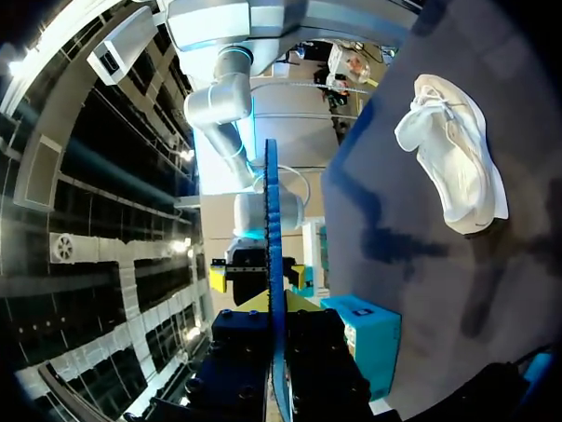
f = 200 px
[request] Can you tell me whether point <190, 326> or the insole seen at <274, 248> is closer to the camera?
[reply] insole seen at <274, 248>
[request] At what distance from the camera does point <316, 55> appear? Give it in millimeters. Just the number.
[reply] 1954
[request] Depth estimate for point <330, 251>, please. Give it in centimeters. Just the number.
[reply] 102.5
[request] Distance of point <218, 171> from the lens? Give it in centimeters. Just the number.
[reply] 207.0
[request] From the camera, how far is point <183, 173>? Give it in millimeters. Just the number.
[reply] 5711
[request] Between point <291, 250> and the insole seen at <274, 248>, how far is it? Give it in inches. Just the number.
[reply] 91.4
